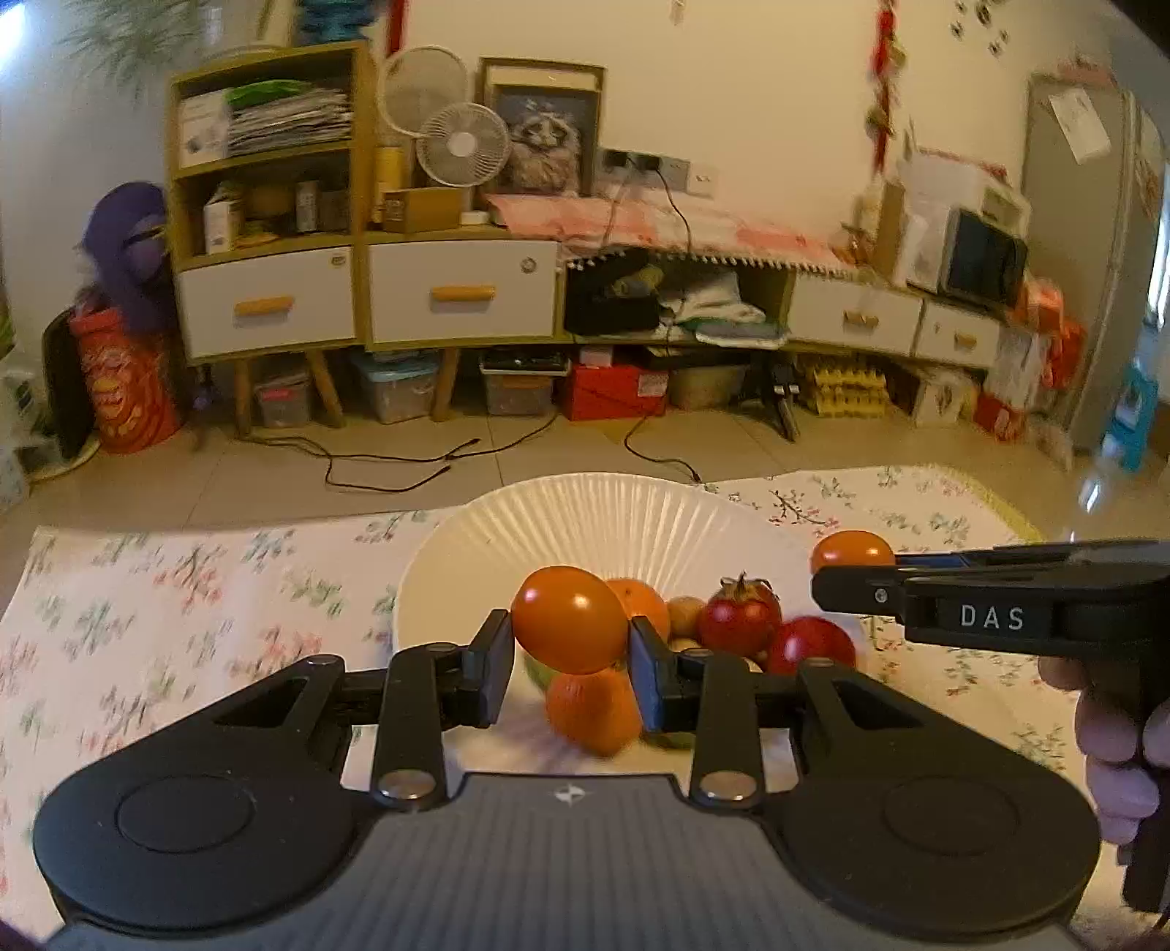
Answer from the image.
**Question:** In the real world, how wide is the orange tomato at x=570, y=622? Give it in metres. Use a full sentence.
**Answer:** The breadth of the orange tomato at x=570, y=622 is about 0.031 metres.

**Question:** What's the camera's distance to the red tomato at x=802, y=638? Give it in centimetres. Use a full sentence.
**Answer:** From the viewpoint of this photo, the red tomato at x=802, y=638 is 19.8 centimetres away.

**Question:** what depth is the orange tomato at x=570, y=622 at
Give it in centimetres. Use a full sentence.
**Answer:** Seen from the camera, the orange tomato at x=570, y=622 lies at a depth of 13.8 centimetres.

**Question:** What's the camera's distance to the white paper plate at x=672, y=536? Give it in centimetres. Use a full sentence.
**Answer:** In this image, the depth of the white paper plate at x=672, y=536 is roughly 29.4 centimetres.

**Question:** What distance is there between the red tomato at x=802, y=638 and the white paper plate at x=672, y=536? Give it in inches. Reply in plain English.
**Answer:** Straight-line distance, the red tomato at x=802, y=638 to the white paper plate at x=672, y=536: 4.3 inches.

